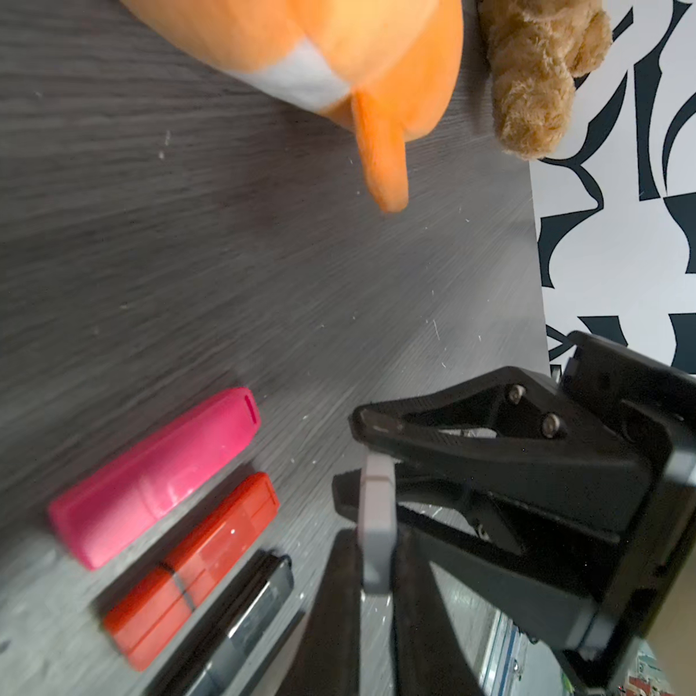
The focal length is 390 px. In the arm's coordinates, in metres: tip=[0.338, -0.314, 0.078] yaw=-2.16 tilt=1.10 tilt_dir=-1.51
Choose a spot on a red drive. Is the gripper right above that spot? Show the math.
Red drive: pixel (149, 615)
Where the gripper would land: (230, 514)
Offset right in the image ≈ -0.024 m
Offset up in the image ≈ -0.018 m
Image right, in the arm's axes = (cos(yaw), sin(yaw)) = (cos(-2.16), sin(-2.16)) = (-0.556, -0.831)
Image up, in the arm's axes = (-sin(yaw), cos(yaw)) = (0.831, -0.556)
Move = offset right · image right + offset up · image up = -0.024 · (-0.556, -0.831) + (-0.018) · (0.831, -0.556) = (-0.002, 0.030) m
New position = tip + move = (0.338, -0.314) + (-0.002, 0.030) = (0.336, -0.284) m
Distance to move = √((-0.002)² + 0.030²) = 0.030 m
Lined up (within 0.02 m)? 0.030 ≥ 0.02, so no
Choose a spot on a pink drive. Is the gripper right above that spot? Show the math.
Pink drive: pixel (111, 508)
Where the gripper would land: (230, 514)
Offset right in the image ≈ -0.035 m
Offset up in the image ≈ 0.010 m
Image right, in the arm's axes = (cos(yaw), sin(yaw)) = (cos(-2.16), sin(-2.16)) = (-0.556, -0.831)
Image up, in the arm's axes = (-sin(yaw), cos(yaw)) = (0.831, -0.556)
Move = offset right · image right + offset up · image up = -0.035 · (-0.556, -0.831) + 0.010 · (0.831, -0.556) = (0.028, 0.024) m
New position = tip + move = (0.338, -0.314) + (0.028, 0.024) = (0.366, -0.290) m
Distance to move = √(0.028² + 0.024²) = 0.037 m
Lined up (within 0.02 m)? 0.037 ≥ 0.02, so no
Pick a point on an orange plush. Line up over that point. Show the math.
Orange plush: pixel (362, 61)
Where the gripper would land: (230, 514)
Offset right in the image ≈ -0.013 m, ignoring height (the point only appears right of the landing spot because of the viewpoint)
Offset up in the image ≈ 0.111 m
Image right, in the arm's axes = (cos(yaw), sin(yaw)) = (cos(-2.16), sin(-2.16)) = (-0.556, -0.831)
Image up, in the arm's axes = (-sin(yaw), cos(yaw)) = (0.831, -0.556)
Move = offset right · image right + offset up · image up = -0.013 · (-0.556, -0.831) + 0.111 · (0.831, -0.556) = (0.099, -0.051) m
New position = tip + move = (0.338, -0.314) + (0.099, -0.051) = (0.437, -0.365) m
Distance to move = √(0.099² + (-0.051)²) = 0.111 m
Lined up already (within 0.02 m)? 0.111 ≥ 0.02, so no
